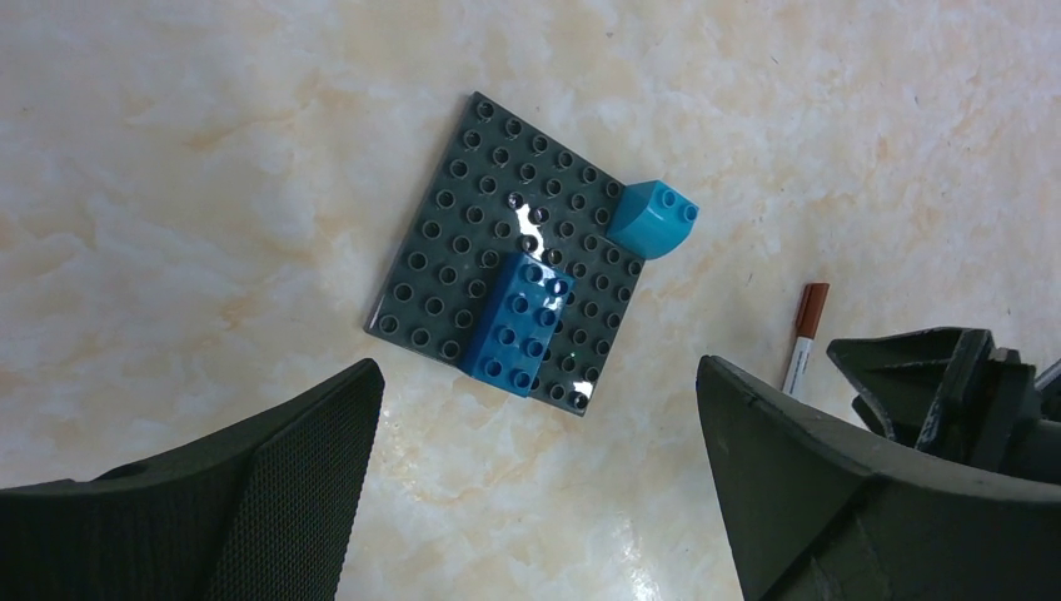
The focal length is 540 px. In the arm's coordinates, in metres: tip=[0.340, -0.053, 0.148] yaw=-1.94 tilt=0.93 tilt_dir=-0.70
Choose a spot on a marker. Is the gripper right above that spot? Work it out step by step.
Marker: pixel (816, 291)
Spot straight below the gripper: (436, 337)
Gap right in the image ≈ 0.270 m
Gap up in the image ≈ 0.024 m
Image right, in the arm's axes = (cos(yaw), sin(yaw)) = (cos(-1.94), sin(-1.94)) = (-0.361, -0.933)
Image up, in the arm's axes = (-sin(yaw), cos(yaw)) = (0.933, -0.361)
Move = gap right × image right + gap up × image up = 0.270 × (-0.361, -0.933) + 0.024 × (0.933, -0.361) = (-0.075, -0.261) m
New position = tip + move = (0.340, -0.053) + (-0.075, -0.261) = (0.265, -0.314) m
Length of the move = √((-0.075)² + (-0.261)²) = 0.272 m
Lined up (within 0.02 m)? 0.272 ≥ 0.02, so no
